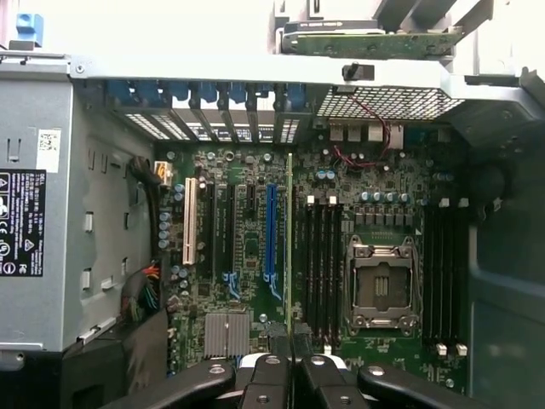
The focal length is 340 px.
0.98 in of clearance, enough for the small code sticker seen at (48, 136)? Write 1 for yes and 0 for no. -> 1
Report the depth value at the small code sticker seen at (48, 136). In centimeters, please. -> 20.3 cm.
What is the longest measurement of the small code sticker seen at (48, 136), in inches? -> 1.0 in.
